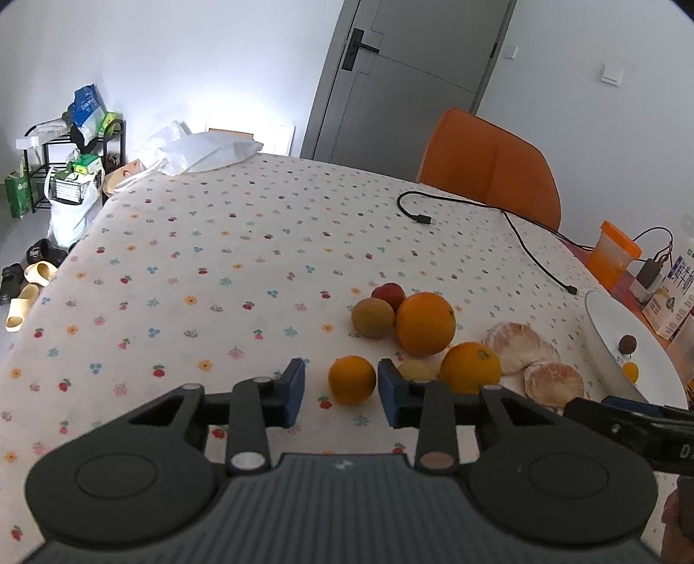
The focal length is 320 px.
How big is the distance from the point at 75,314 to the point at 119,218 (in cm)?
11.9

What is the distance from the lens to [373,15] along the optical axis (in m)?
1.158

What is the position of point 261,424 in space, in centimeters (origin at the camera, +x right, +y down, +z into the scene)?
(-2.1, 3.4, 7.4)

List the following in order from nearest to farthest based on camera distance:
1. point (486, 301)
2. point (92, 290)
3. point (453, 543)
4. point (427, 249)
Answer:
point (453, 543) → point (92, 290) → point (486, 301) → point (427, 249)

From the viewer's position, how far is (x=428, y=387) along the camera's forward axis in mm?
98

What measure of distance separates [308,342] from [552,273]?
1.339 ft

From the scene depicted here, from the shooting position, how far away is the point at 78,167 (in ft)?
3.349

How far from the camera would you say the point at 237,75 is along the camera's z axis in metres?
1.276

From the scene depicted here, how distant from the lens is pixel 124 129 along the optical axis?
50.76 inches

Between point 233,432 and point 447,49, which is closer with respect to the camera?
point 233,432

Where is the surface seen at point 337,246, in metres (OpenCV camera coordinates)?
(-0.006, -0.038, 0.288)

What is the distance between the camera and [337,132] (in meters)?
1.559

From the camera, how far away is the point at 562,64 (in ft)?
2.991

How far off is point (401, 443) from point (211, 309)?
13.7cm

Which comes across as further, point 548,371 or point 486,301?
point 486,301

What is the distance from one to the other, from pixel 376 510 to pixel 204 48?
5.820 feet

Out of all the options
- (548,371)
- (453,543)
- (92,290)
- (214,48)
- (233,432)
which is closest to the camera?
(453,543)

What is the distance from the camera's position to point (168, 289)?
191 mm

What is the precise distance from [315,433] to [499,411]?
0.324 ft

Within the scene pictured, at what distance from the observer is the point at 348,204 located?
37.2 centimetres

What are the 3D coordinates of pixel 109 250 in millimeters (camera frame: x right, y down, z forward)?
(-179, -30, 199)

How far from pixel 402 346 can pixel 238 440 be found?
15.8 centimetres

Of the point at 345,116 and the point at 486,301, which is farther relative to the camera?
the point at 345,116
